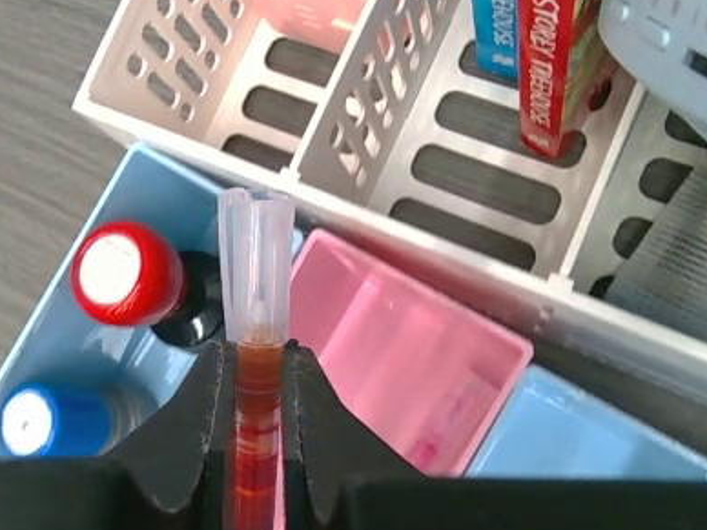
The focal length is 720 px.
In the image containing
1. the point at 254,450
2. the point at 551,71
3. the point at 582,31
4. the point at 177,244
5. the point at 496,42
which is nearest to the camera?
the point at 254,450

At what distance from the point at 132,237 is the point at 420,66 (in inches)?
5.18

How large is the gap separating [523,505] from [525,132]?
0.800 ft

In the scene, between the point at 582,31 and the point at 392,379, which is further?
the point at 392,379

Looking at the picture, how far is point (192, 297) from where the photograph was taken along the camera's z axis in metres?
0.262

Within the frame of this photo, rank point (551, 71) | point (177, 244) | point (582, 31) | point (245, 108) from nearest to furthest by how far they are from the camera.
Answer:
point (582, 31), point (551, 71), point (177, 244), point (245, 108)

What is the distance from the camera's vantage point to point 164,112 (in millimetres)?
275

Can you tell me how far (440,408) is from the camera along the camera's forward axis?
269mm

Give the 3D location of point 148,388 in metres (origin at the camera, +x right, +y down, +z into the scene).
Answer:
(-0.085, 0.051, 0.288)

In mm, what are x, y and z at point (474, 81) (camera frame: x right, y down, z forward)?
(47, -73, 290)

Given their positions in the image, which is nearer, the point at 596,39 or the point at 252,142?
the point at 596,39

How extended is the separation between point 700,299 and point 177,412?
0.207 metres

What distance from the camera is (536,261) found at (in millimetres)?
273

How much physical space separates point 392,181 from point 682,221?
105mm

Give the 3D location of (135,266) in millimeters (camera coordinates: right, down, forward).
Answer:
(-70, 1, 222)

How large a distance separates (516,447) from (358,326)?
7.2 centimetres

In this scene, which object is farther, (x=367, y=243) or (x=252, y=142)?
(x=252, y=142)

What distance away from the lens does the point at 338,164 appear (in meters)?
0.240

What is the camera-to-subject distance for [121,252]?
22.4cm

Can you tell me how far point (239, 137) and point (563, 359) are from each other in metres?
0.160

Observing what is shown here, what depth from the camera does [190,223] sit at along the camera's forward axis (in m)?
0.286

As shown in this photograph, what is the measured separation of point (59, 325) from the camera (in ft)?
0.796

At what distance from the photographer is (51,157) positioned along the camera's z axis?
329mm
